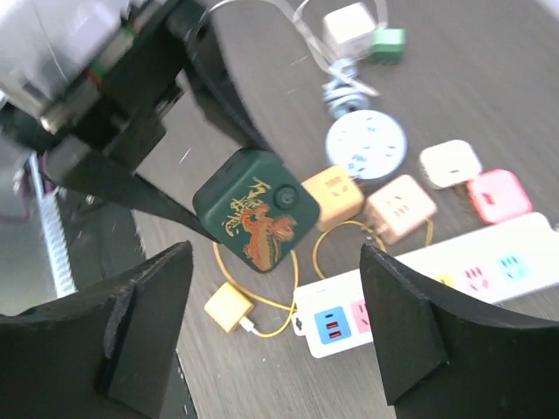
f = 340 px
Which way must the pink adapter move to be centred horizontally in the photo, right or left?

Left.

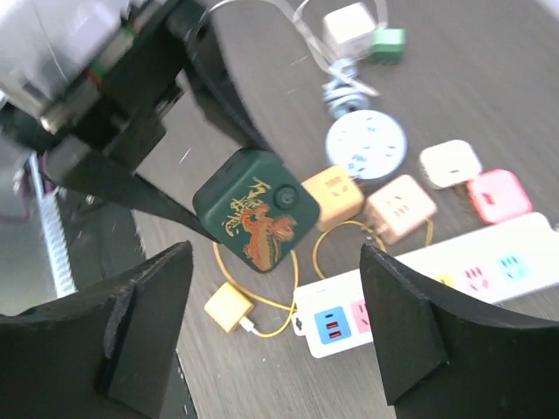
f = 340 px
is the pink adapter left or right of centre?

Right.

